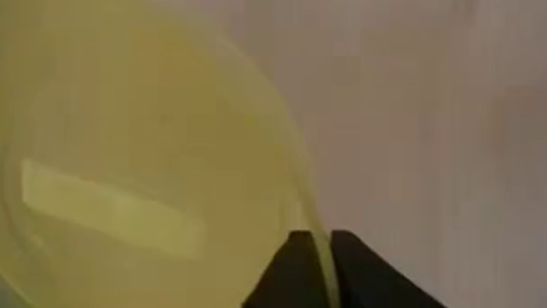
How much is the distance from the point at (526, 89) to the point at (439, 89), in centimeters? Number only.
2.9
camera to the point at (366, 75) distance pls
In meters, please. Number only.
0.215
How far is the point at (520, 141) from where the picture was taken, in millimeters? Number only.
205
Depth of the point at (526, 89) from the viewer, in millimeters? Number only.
201
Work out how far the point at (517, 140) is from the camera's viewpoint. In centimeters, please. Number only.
20.5
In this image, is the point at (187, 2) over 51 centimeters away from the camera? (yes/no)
no
